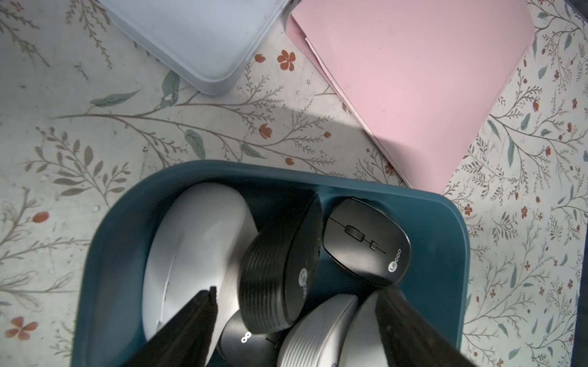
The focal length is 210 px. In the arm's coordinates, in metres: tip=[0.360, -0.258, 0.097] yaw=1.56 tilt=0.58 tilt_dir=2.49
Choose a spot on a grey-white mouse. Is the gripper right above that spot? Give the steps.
Grey-white mouse: pixel (318, 330)
Where the gripper would land: (285, 288)
Offset right in the image: about 0.031 m
Offset up in the image: about -0.044 m
Image right, in the arm's axes = (cos(yaw), sin(yaw)) = (cos(1.56), sin(1.56)) = (0.011, 1.000)
Image up, in the arm's axes = (-sin(yaw), cos(yaw)) = (-1.000, 0.011)
Move = offset right * image right + offset up * image up = 0.031 * (0.011, 1.000) + (-0.044) * (-1.000, 0.011) = (0.044, 0.031) m
Goal = tip + move = (0.360, -0.258) + (0.044, 0.031) = (0.404, -0.227) m
Length of the move = sqrt(0.044^2 + 0.031^2) = 0.054 m
Lined up (within 0.02 m)? 0.054 >= 0.02, so no
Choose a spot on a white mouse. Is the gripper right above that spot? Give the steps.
White mouse: pixel (194, 242)
Where the gripper would land: (285, 288)
Offset right in the image: about -0.044 m
Offset up in the image: about 0.021 m
Image right, in the arm's axes = (cos(yaw), sin(yaw)) = (cos(1.56), sin(1.56)) = (0.011, 1.000)
Image up, in the arm's axes = (-sin(yaw), cos(yaw)) = (-1.000, 0.011)
Move = offset right * image right + offset up * image up = -0.044 * (0.011, 1.000) + 0.021 * (-1.000, 0.011) = (-0.021, -0.044) m
Goal = tip + move = (0.360, -0.258) + (-0.021, -0.044) = (0.339, -0.302) m
Length of the move = sqrt((-0.021)^2 + (-0.044)^2) = 0.049 m
Lined up (within 0.02 m)? 0.049 >= 0.02, so no
